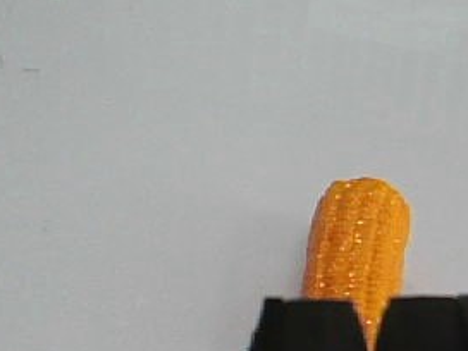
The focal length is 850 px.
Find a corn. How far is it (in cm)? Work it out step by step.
Pixel: (358, 234)
Opposite edges: (307, 257), (404, 272)
Size in pixels = sqrt((404 - 307)**2 + (272 - 257)**2) = 98 px
Real size ~ 4.2 cm
Distance = focal length * real size / size in pixels = 850 * 4.2 / 98 = 36.4 cm
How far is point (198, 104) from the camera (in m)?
0.540
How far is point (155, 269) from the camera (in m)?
0.393
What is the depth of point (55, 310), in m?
0.359
